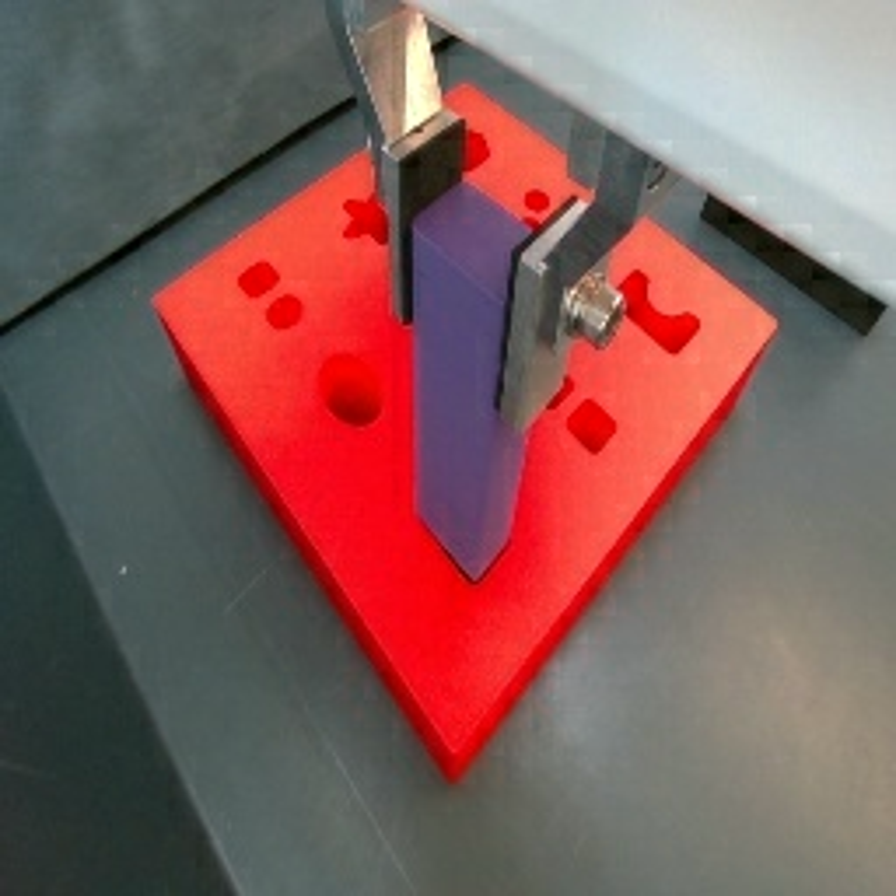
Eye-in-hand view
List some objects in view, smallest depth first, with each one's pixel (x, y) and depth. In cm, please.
- red board with holes: [285, 334]; 26.9 cm
- black bar: [859, 309]; 33.2 cm

